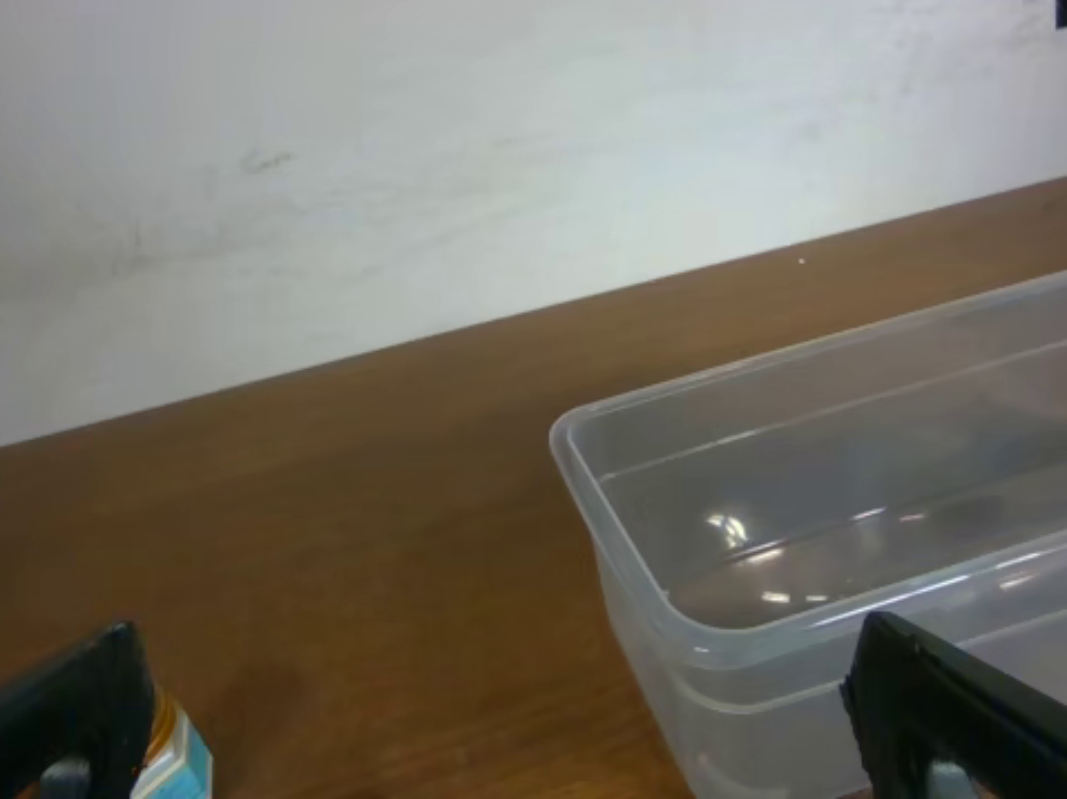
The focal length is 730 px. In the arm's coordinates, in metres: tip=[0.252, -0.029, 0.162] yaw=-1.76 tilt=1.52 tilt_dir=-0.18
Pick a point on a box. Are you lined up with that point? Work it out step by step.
Box: at (894, 467)
Going straight down, the gripper lands: below the picture
Error right in the picture: about 0.160 m
Error up in the picture: about 0.214 m
Picture right, in the arm's axes = (cos(yaw), sin(yaw)) = (cos(-1.76), sin(-1.76)) = (-0.188, -0.982)
Picture up, in the arm's axes = (-sin(yaw), cos(yaw)) = (0.982, -0.188)
Move = error right * picture right + error up * picture up = 0.160 * (-0.188, -0.982) + 0.214 * (0.982, -0.188) = (0.180, -0.197) m
Target = tip + move = (0.252, -0.029) + (0.180, -0.197) = (0.432, -0.226) m
Length of the move = sqrt(0.180^2 + (-0.197)^2) = 0.267 m
Lined up (within 0.02 m)? 0.267 >= 0.02, so no
